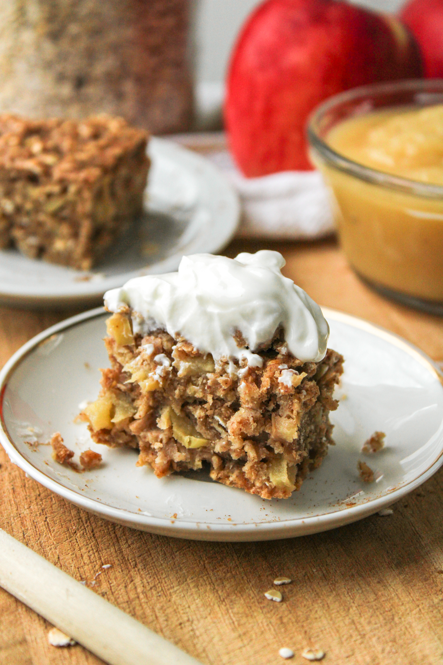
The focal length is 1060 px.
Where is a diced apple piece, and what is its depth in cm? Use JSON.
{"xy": [186, 431], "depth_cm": 30.0}
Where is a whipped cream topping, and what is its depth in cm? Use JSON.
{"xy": [226, 306], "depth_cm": 28.7}
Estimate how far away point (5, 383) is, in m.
0.317
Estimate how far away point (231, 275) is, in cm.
29.2
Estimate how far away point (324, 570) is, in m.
0.284
